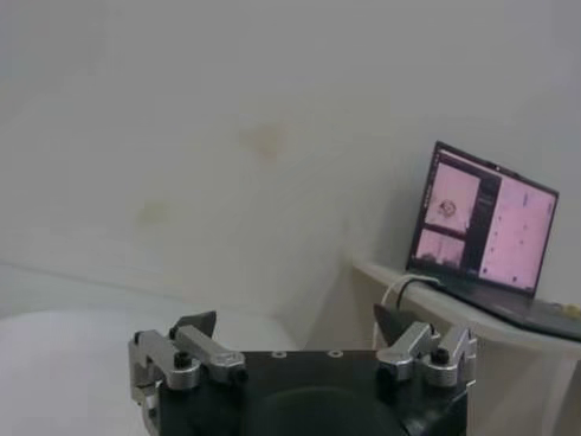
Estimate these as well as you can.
camera to point (6, 154) distance pls
Give it in cm.

60.2 centimetres

depth from camera for point (317, 220)
Give it in cm.

77.5 centimetres

Which is farther from the spot the photo was taken from, point (560, 84) or point (51, 293)?

point (560, 84)

Give me the depth of point (160, 175). Give it in cm.

67.5 centimetres

Tell me by how much point (318, 116) is farther from the camera than point (543, 347). Give it in cm.

23.6 centimetres

